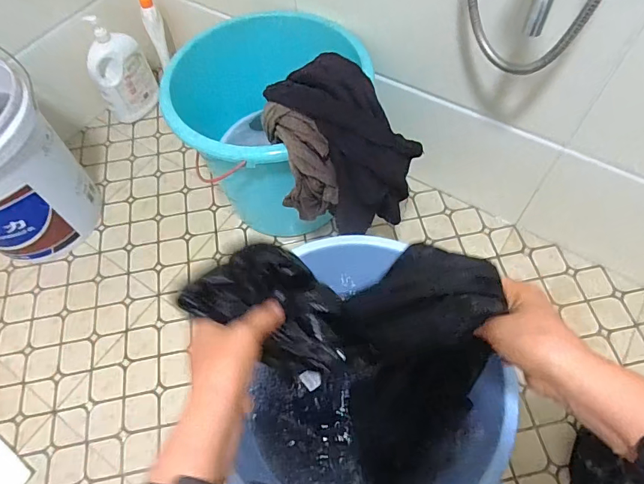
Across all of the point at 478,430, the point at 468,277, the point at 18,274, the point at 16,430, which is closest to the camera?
the point at 468,277

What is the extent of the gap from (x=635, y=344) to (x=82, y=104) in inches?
57.58

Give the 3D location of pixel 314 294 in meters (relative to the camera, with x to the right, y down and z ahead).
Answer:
(-0.007, 0.050, 0.409)

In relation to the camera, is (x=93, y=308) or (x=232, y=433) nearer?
(x=232, y=433)

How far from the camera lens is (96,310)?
3.187ft

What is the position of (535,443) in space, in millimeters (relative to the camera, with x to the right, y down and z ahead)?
(392, 369, 789)

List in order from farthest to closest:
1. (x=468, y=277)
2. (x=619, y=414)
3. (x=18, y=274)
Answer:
(x=18, y=274) > (x=468, y=277) > (x=619, y=414)

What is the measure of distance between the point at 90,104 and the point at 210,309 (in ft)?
3.515

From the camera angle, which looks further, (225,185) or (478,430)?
(225,185)

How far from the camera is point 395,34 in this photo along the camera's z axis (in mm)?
831

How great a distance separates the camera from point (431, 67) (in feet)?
2.691

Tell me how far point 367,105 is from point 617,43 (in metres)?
0.367

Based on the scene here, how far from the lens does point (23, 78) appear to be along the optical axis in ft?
2.647

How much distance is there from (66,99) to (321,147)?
2.893 ft

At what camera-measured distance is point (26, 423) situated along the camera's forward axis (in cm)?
86.5

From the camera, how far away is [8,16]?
960 millimetres

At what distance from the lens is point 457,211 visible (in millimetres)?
1057

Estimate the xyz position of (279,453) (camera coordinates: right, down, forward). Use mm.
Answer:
(-61, 303, 615)

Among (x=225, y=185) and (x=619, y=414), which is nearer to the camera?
(x=619, y=414)

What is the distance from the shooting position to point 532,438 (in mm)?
793

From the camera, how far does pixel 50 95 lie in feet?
3.669

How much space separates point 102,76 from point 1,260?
0.516 metres

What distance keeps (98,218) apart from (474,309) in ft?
3.281
